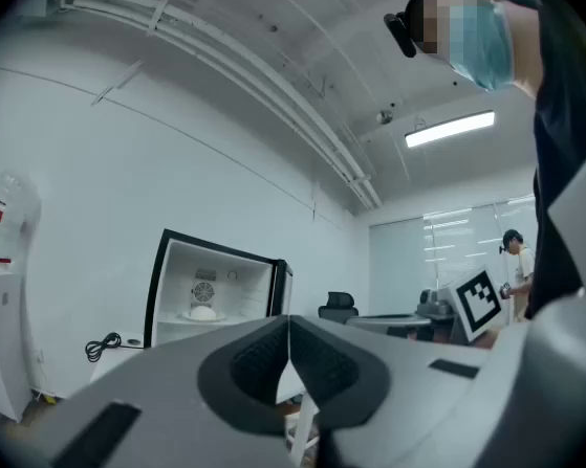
Query: Not the pixel distance, the real one: how far is the plate @ (x=217, y=317) from the surface at (x=166, y=151)?
a: 0.645m b: 0.349m c: 1.191m
Result: c
Query: Checking: how far is the plate @ (x=217, y=317) from my camera right now?
a: 2.146m b: 0.480m c: 1.015m d: 0.227m
Result: b
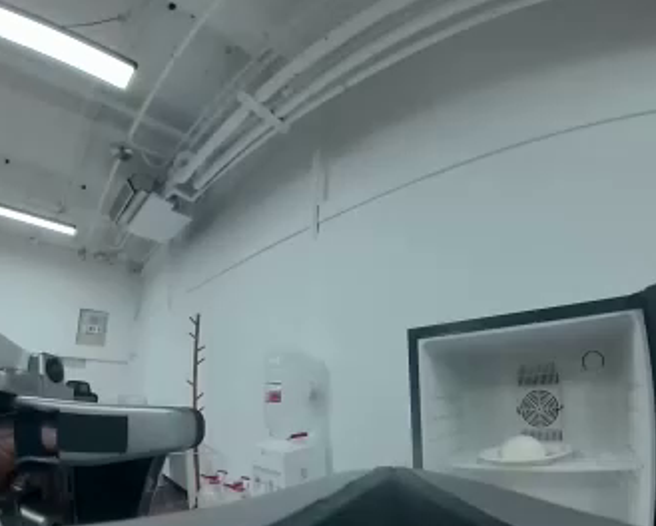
Query: Not the pixel distance, the real one: how far is the surface at (x=509, y=238) from the plate @ (x=559, y=455)?
a: 0.925m b: 0.643m
Result: a
Query: Checking: how far is the plate @ (x=559, y=455) from my camera right now?
a: 0.334m b: 0.168m
Result: a
